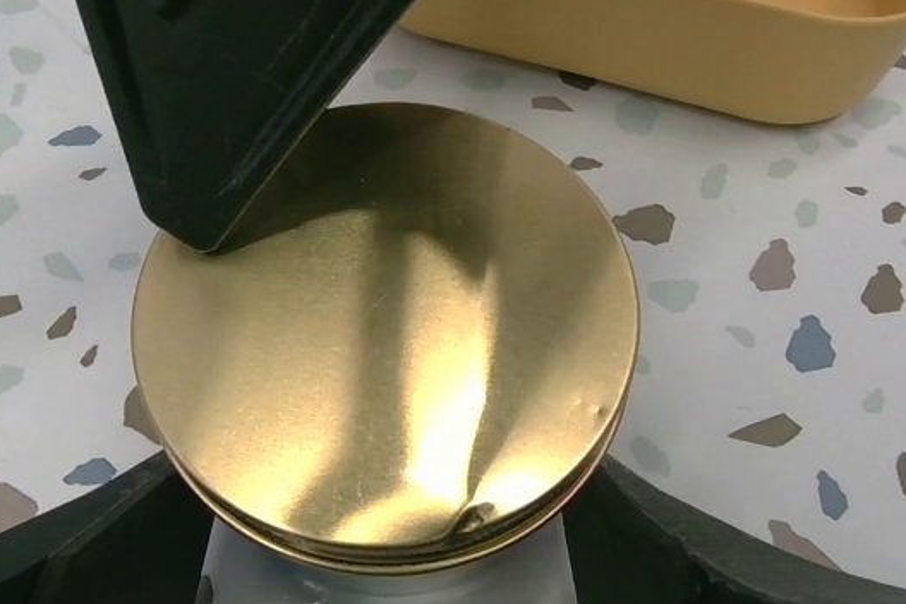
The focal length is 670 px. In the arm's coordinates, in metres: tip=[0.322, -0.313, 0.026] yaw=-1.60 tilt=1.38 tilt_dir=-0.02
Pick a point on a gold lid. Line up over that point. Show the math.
Gold lid: pixel (385, 385)
Where the gripper would land: (387, 453)
Gap right in the picture ≈ 0.003 m
Gap up in the picture ≈ -0.009 m, after correcting for the viewing angle (in raw pixels, the point is above the landing spot)
Picture right, in the arm's axes = (cos(yaw), sin(yaw)) = (cos(-1.60), sin(-1.60)) = (-0.029, -1.000)
Picture up, in the arm's axes = (-sin(yaw), cos(yaw)) = (1.000, -0.029)
Move = gap right × picture right + gap up × picture up = 0.003 × (-0.029, -1.000) + (-0.009) × (1.000, -0.029) = (-0.009, -0.003) m
New position = tip + move = (0.322, -0.313) + (-0.009, -0.003) = (0.313, -0.316) m
Length of the move = √((-0.009)² + (-0.003)²) = 0.009 m
Lined up before moving (within 0.02 m)? 0.009 < 0.02, so yes
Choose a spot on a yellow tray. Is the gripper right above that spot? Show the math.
Yellow tray: pixel (774, 24)
Where the gripper would land: (387, 453)
Gap right in the picture ≈ 0.108 m
Gap up in the picture ≈ 0.117 m
Picture right, in the arm's axes = (cos(yaw), sin(yaw)) = (cos(-1.60), sin(-1.60)) = (-0.029, -1.000)
Picture up, in the arm's axes = (-sin(yaw), cos(yaw)) = (1.000, -0.029)
Move = gap right × picture right + gap up × picture up = 0.108 × (-0.029, -1.000) + 0.117 × (1.000, -0.029) = (0.114, -0.111) m
New position = tip + move = (0.322, -0.313) + (0.114, -0.111) = (0.436, -0.424) m
Length of the move = √(0.114² + (-0.111)²) = 0.159 m
Lined up (within 0.02 m)? 0.159 ≥ 0.02, so no
